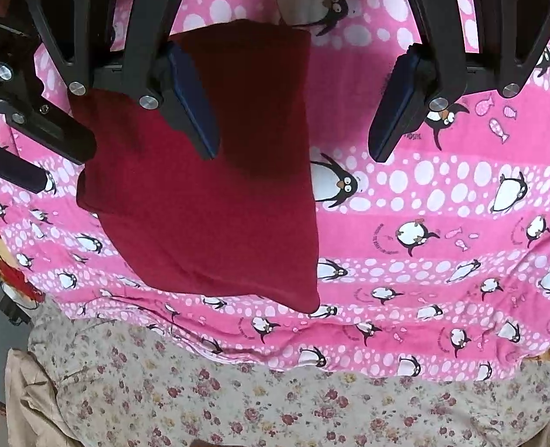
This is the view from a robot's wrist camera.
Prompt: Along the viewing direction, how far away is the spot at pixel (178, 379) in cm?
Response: about 48.4 cm

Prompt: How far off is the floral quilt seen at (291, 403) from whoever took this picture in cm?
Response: about 43.2 cm

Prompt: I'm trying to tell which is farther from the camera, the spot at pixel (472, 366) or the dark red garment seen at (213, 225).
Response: the spot at pixel (472, 366)

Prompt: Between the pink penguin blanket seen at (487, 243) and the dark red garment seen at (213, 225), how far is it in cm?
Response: about 29.7 cm

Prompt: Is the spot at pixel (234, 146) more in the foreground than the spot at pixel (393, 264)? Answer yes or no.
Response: yes

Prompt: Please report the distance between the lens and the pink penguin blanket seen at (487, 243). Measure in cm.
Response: about 24.0 cm

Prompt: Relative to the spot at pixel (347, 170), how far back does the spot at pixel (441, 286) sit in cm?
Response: about 10.5 cm

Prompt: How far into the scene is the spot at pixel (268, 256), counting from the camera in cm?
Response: about 20.4 cm

